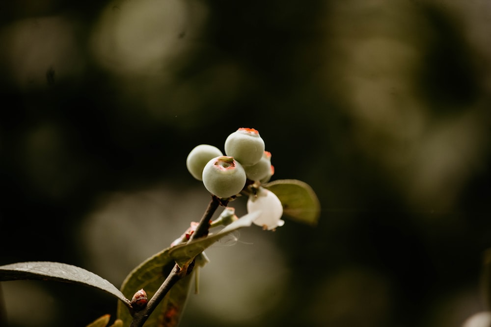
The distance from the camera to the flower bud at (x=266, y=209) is 130 millimeters.
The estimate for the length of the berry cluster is 24 millimeters.
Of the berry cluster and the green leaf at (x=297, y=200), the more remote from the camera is the green leaf.
